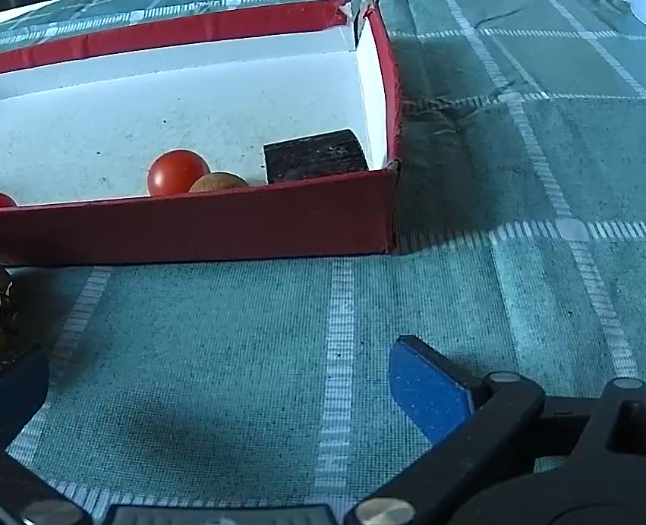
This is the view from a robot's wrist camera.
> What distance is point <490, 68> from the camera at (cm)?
The camera is 31 centimeters from point <490, 68>.
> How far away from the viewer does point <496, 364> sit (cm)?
It's about 16 centimeters away.
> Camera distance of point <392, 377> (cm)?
15 centimeters, roughly.
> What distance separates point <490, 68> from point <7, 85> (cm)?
~32 centimeters
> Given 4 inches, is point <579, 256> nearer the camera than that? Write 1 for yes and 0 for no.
0
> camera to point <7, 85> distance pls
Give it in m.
Estimated at 0.34 meters.
